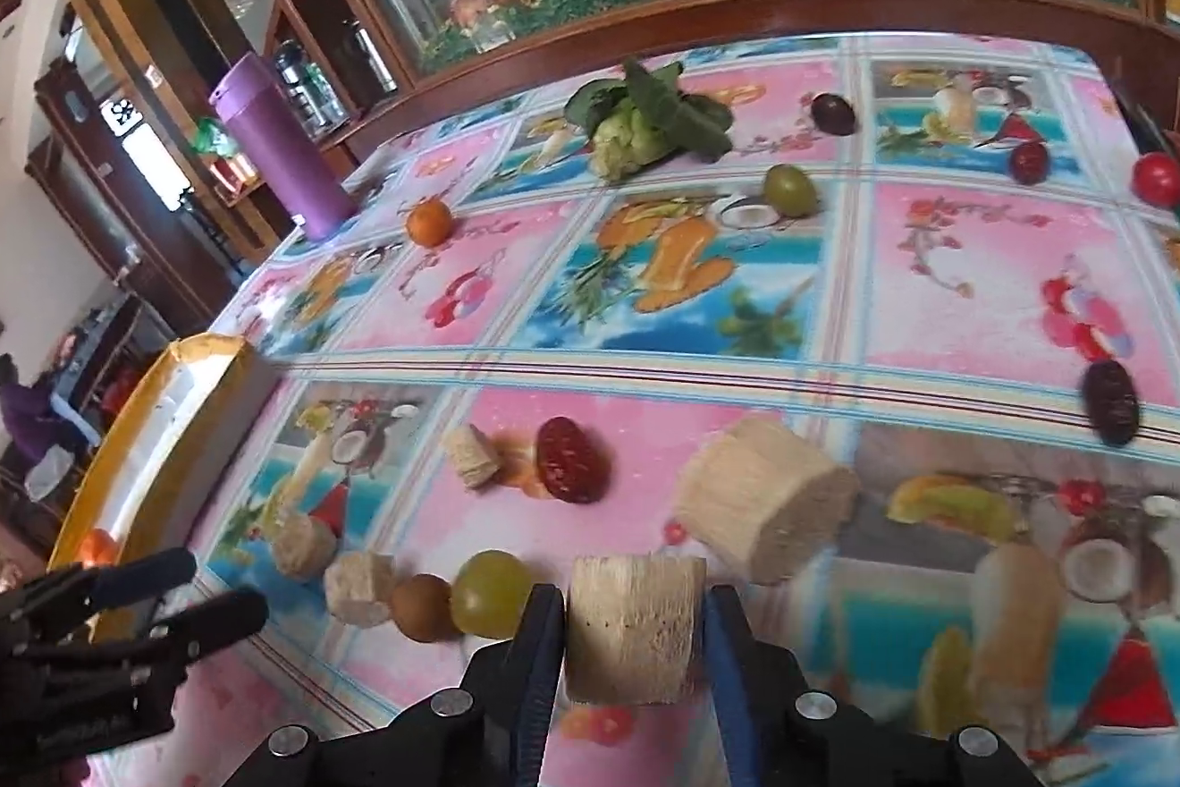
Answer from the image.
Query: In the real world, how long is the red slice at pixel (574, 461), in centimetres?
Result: 3 cm.
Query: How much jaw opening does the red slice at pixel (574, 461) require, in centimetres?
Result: Maybe 2 cm.
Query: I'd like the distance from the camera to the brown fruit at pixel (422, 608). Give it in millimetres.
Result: 147 mm, roughly.
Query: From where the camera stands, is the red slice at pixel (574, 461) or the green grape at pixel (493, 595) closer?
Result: Going with the green grape.
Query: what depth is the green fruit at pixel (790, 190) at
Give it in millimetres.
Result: Its depth is about 213 mm.
